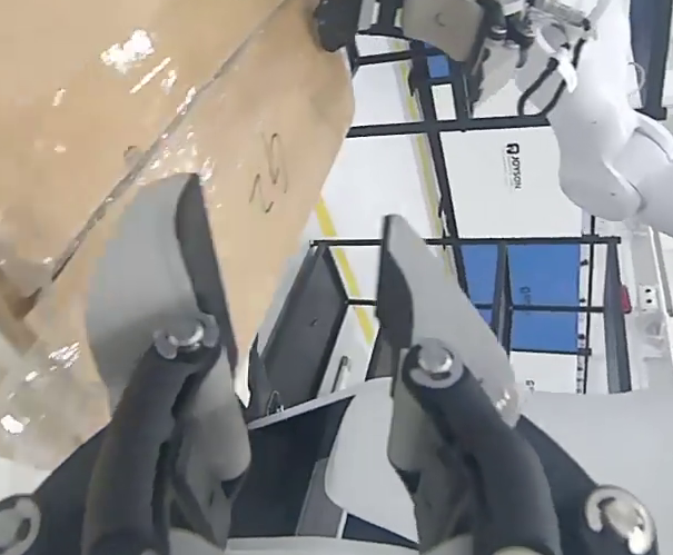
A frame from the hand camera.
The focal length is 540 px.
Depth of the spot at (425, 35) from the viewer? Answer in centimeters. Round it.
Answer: Around 34 centimeters
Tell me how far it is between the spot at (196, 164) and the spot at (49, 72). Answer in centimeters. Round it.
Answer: Around 7 centimeters
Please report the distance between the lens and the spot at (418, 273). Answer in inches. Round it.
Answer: Around 5 inches
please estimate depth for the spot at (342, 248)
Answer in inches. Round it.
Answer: Around 92 inches
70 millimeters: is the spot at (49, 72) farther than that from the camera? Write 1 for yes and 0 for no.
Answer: 1
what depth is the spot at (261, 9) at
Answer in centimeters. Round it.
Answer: Around 25 centimeters
